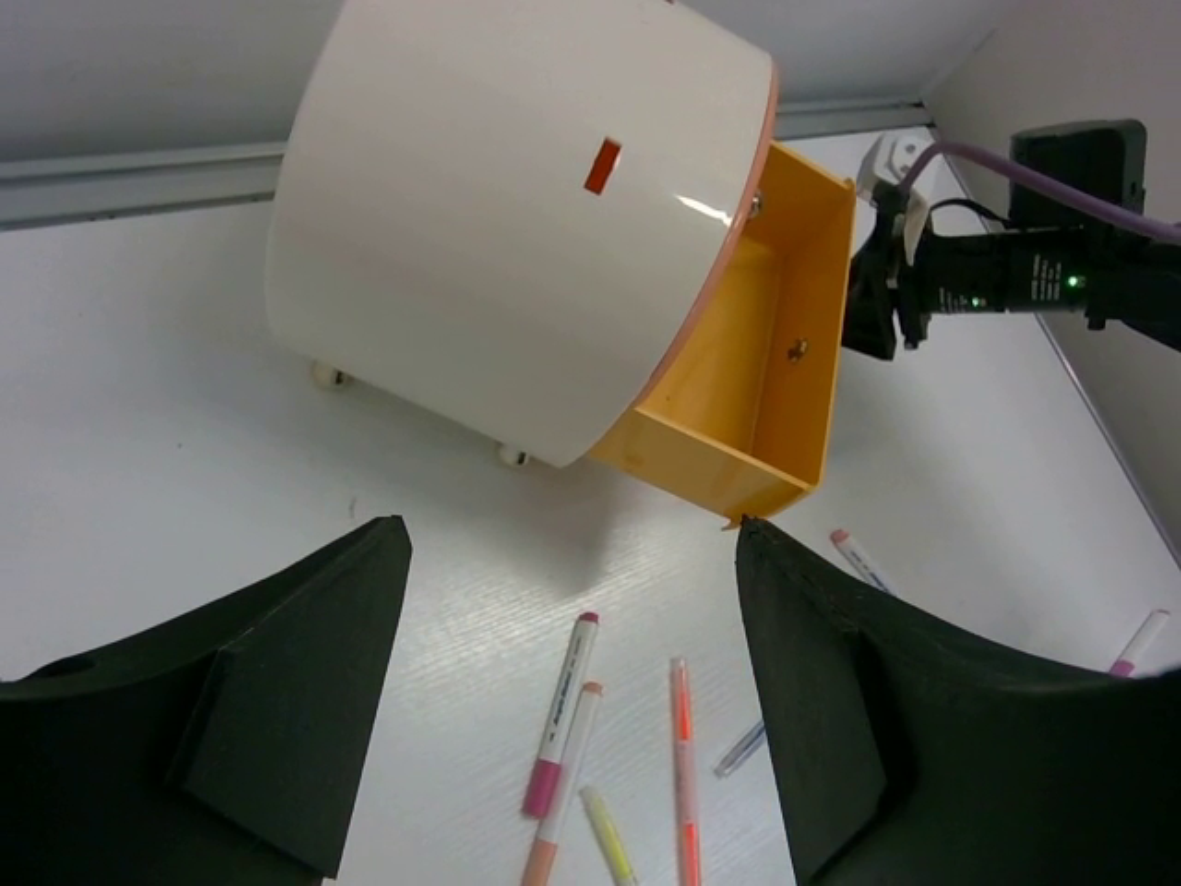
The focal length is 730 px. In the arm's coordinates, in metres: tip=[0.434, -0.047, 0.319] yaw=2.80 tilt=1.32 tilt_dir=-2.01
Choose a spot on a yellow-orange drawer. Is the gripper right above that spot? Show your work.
Yellow-orange drawer: at (727, 462)
Going straight down, the gripper lands at: (391, 691)
Error right in the picture ≈ 0.130 m
Error up in the picture ≈ 0.093 m
Picture right, in the arm's axes = (cos(yaw), sin(yaw)) = (cos(2.80), sin(2.80)) = (-0.942, 0.335)
Picture up, in the arm's axes = (-sin(yaw), cos(yaw)) = (-0.335, -0.942)
Move = error right × picture right + error up × picture up = 0.130 × (-0.942, 0.335) + 0.093 × (-0.335, -0.942) = (-0.154, -0.044) m
New position = tip + move = (0.434, -0.047) + (-0.154, -0.044) = (0.280, -0.091) m
Length of the move = √((-0.154)² + (-0.044)²) = 0.160 m
Lined up (within 0.02 m)? 0.160 ≥ 0.02, so no
